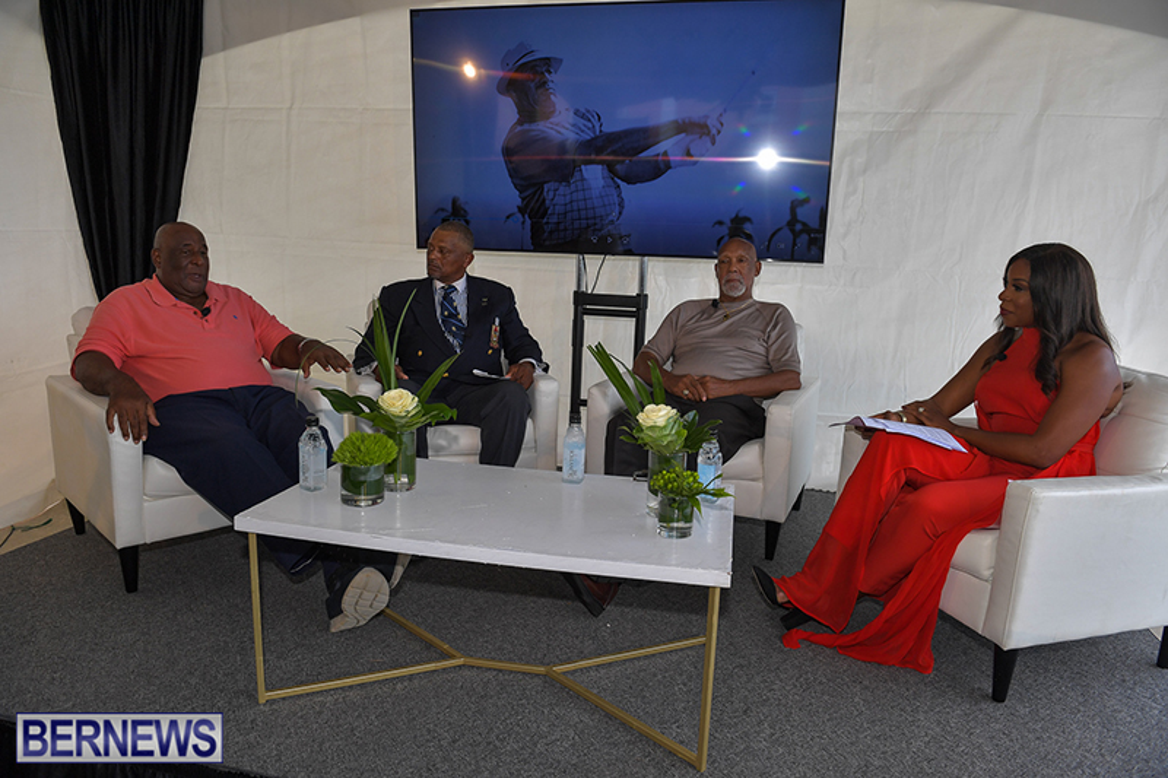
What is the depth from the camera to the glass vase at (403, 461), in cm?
212.9
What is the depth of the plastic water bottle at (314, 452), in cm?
209.0
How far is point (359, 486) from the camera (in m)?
1.989
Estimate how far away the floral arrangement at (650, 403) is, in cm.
191.8
